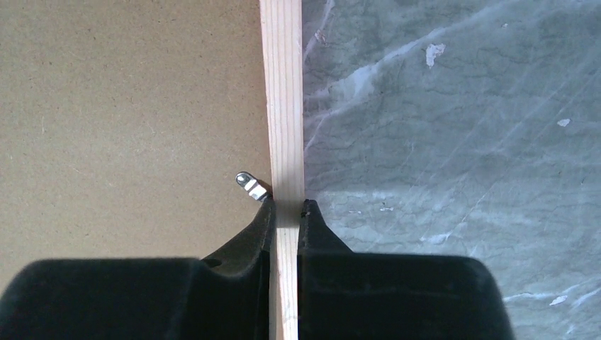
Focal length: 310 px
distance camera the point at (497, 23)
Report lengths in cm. 12.7 cm
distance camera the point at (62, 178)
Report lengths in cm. 15.2 cm
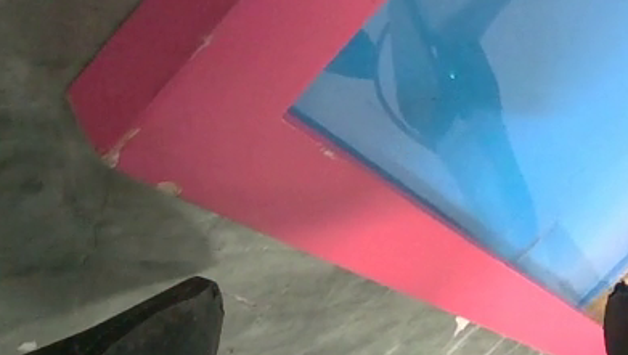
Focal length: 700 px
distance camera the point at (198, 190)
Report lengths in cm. 12.7 cm
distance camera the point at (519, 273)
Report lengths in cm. 21.2 cm
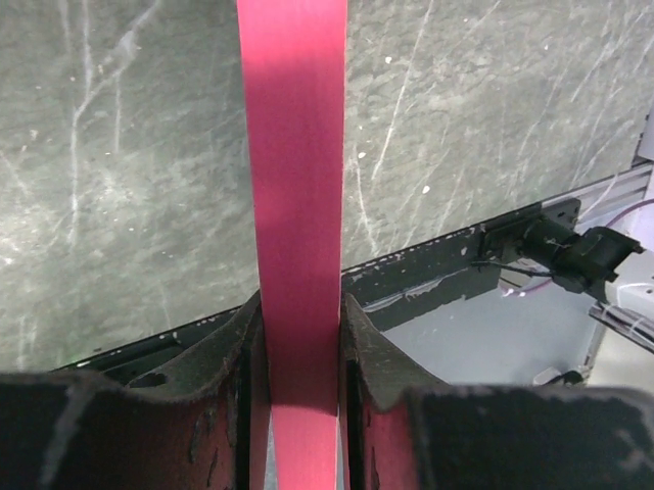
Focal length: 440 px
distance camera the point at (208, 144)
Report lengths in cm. 38.1 cm
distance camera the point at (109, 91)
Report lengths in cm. 33.0 cm
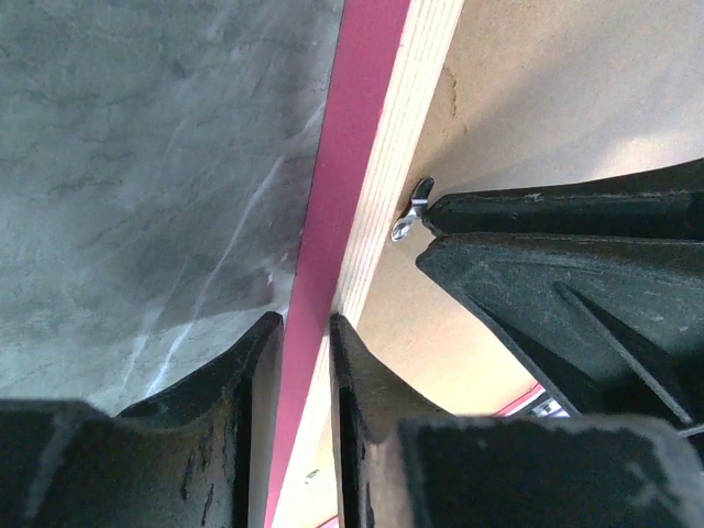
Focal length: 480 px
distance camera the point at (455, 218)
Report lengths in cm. 14.8 cm
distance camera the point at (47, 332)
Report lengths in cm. 11.0 cm
